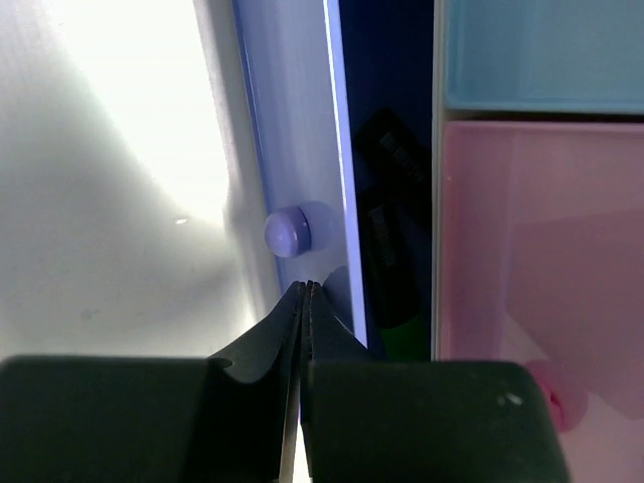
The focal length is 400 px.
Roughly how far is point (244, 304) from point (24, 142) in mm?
107

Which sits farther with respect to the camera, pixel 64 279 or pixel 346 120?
pixel 64 279

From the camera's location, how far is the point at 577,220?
0.258 ft

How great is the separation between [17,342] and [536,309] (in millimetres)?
181

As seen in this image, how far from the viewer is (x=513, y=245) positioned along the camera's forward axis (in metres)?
0.094

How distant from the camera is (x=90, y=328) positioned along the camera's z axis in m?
0.163

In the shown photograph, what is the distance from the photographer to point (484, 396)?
3.2 cm

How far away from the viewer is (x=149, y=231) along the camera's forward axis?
162 mm

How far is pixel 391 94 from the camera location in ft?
0.593

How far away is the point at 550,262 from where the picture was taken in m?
0.086

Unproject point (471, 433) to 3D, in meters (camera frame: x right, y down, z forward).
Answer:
(0.012, 0.014, 0.030)

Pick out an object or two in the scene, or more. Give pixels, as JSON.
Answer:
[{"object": "green cap", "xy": [403, 341]}]

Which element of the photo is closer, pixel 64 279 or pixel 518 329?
pixel 518 329

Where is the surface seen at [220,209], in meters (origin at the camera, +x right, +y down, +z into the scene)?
(-0.044, -0.016, 0.172)

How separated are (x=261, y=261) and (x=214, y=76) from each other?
8.2 cm

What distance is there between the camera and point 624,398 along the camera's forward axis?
0.078m

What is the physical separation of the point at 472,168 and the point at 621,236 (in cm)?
3.8

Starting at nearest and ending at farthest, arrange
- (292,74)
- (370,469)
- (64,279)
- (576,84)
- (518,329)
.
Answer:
(370,469) < (576,84) < (518,329) < (292,74) < (64,279)
